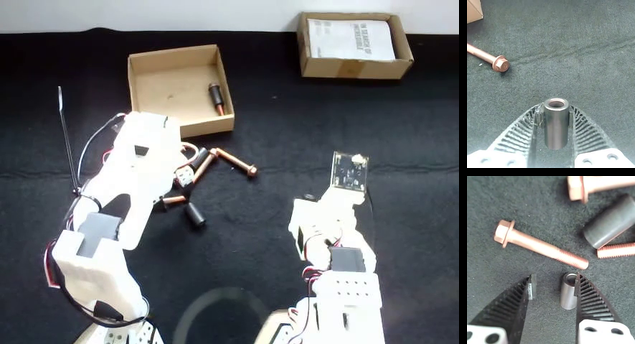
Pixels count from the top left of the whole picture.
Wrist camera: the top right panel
1. Compare the depth of point (600, 35) and the dark sleeve at (555, 128); which is closer to the camera?
the dark sleeve at (555, 128)
2. What distance separates point (597, 92) from the dark sleeve at (555, 128)?
8 cm
3. Report the depth value at point (588, 16).
21 cm
4. i need the depth for point (584, 88)
19 cm
5. I need the actual distance from point (510, 103) to point (609, 75), not the on-screen one.
12 cm
6. Depth reading at point (609, 75)?
19 cm
